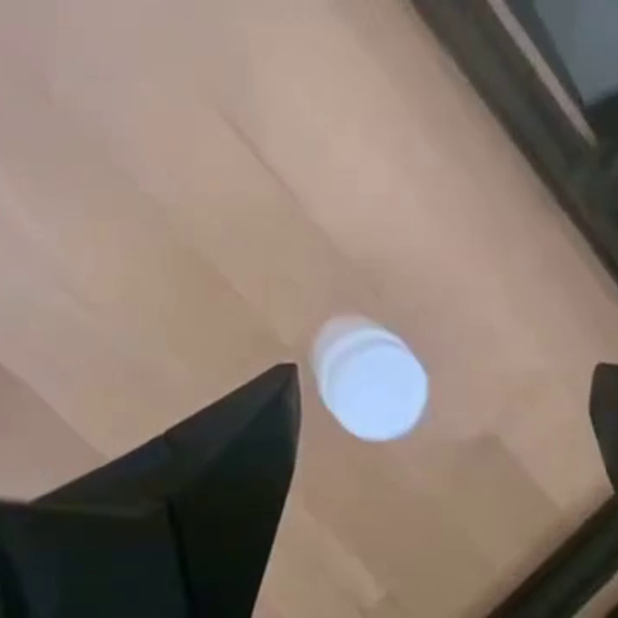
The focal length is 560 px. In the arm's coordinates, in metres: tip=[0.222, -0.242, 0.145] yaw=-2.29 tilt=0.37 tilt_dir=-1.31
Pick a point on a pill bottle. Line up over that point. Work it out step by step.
Pill bottle: pixel (371, 378)
Spot straight below the gripper: (342, 329)
Offset right in the image: about 0.005 m
Offset up in the image: about -0.015 m
Image right, in the arm's axes = (cos(yaw), sin(yaw)) = (cos(-2.29), sin(-2.29)) = (-0.659, -0.752)
Image up, in the arm's axes = (-sin(yaw), cos(yaw)) = (0.752, -0.659)
Move = offset right * image right + offset up * image up = 0.005 * (-0.659, -0.752) + (-0.015) * (0.752, -0.659) = (-0.015, 0.006) m
New position = tip + move = (0.222, -0.242) + (-0.015, 0.006) = (0.207, -0.236) m
Distance to move = sqrt((-0.015)^2 + 0.006^2) = 0.016 m
Lined up to begin with (within 0.02 m)? 0.016 < 0.02, so yes
